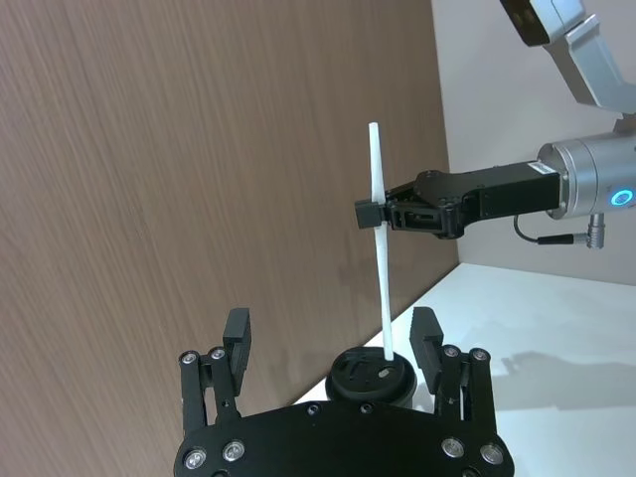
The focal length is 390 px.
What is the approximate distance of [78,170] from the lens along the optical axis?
0.320 metres

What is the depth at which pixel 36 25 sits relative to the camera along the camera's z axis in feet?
0.955

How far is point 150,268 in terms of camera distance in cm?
37.0

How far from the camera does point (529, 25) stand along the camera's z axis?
24.7 cm

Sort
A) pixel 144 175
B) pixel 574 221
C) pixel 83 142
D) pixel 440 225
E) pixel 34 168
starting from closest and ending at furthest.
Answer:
pixel 440 225 → pixel 34 168 → pixel 83 142 → pixel 144 175 → pixel 574 221

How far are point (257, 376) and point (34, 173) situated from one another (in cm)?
31.5

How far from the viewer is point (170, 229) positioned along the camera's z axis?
0.381 m

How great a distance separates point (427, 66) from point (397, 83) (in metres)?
0.096

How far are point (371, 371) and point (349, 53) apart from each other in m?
0.412

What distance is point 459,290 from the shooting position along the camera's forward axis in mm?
713

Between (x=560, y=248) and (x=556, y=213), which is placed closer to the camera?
(x=556, y=213)

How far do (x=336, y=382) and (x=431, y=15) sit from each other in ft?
2.028

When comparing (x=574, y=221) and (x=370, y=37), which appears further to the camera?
(x=574, y=221)

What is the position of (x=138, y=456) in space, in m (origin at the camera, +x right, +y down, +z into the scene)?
(-0.174, 0.211, 0.379)

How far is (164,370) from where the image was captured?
39.0 cm

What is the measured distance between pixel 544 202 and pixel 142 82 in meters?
0.345

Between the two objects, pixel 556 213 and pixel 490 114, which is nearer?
pixel 556 213

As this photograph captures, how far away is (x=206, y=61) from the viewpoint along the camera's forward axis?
0.389 metres

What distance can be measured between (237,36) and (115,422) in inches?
15.82

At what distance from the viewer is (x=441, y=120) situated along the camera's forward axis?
2.340 feet

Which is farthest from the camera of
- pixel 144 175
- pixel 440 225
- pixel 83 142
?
pixel 144 175

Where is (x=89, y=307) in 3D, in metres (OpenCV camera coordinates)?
(-0.196, 0.058, 0.336)

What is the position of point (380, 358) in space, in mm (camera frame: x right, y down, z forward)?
(64, 119, 394)
